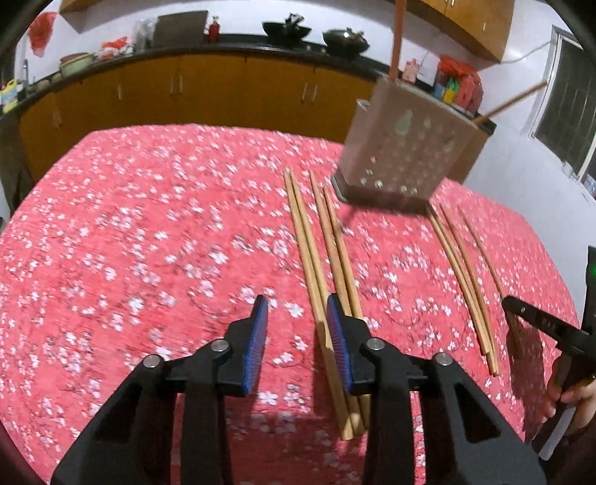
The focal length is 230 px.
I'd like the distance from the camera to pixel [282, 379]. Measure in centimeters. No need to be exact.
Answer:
12 centimeters
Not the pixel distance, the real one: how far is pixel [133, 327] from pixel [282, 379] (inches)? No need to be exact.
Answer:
4 inches
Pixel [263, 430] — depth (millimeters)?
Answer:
96 millimeters
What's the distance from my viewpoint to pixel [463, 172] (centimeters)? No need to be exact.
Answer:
158 centimeters
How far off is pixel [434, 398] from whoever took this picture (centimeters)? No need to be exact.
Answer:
5 centimeters
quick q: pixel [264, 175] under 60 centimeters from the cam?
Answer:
Yes
